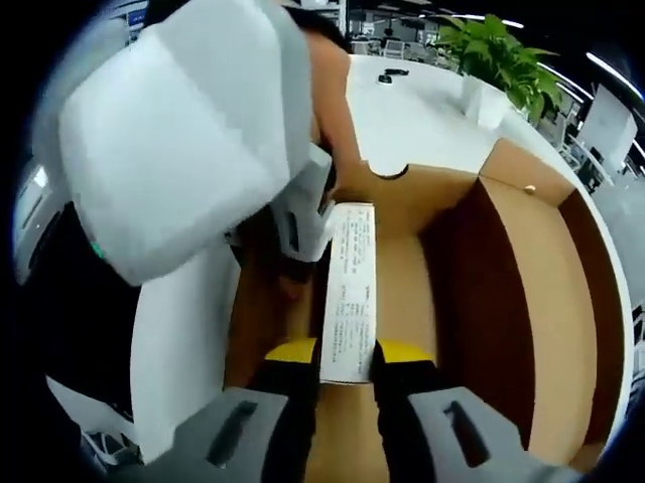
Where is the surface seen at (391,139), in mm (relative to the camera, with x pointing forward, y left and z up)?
(317, -90, 176)

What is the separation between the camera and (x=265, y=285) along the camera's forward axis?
129 millimetres

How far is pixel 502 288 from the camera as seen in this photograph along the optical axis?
0.350 ft

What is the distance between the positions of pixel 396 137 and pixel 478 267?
27.4cm

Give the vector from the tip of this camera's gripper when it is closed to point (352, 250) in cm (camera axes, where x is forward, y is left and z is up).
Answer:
(0.3, 0.2, 5.2)

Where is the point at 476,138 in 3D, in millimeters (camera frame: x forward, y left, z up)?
(354, -308, 236)

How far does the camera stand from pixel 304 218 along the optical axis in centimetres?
9.6

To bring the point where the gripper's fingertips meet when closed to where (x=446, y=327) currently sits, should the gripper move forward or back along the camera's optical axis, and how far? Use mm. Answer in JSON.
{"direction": "forward", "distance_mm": 33}

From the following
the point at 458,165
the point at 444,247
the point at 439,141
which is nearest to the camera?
the point at 444,247

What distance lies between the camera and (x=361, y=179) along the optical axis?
0.486 feet

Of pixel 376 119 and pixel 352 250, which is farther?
pixel 376 119

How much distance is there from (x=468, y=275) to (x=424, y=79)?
2.957 feet

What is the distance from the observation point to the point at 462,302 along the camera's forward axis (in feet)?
0.501

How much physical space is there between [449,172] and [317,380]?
162 millimetres

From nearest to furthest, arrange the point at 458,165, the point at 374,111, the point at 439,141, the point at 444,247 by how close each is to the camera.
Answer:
1. the point at 444,247
2. the point at 458,165
3. the point at 439,141
4. the point at 374,111

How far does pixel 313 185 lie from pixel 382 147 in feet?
0.879

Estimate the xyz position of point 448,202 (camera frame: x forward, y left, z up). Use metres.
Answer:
(0.163, -0.096, 0.036)

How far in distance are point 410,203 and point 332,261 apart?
87 millimetres

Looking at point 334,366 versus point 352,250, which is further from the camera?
point 352,250

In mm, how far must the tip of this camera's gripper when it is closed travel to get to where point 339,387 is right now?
58

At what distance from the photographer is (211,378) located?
135 millimetres

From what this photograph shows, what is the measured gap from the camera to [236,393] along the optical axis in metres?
0.055

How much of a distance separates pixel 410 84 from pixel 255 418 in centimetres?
85.3

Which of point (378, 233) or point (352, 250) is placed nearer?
point (352, 250)

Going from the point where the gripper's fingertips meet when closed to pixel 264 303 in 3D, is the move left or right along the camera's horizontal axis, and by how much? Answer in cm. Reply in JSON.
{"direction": "left", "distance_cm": 5.8}

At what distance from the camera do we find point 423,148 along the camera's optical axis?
30.8 cm

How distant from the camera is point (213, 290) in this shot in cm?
18.0
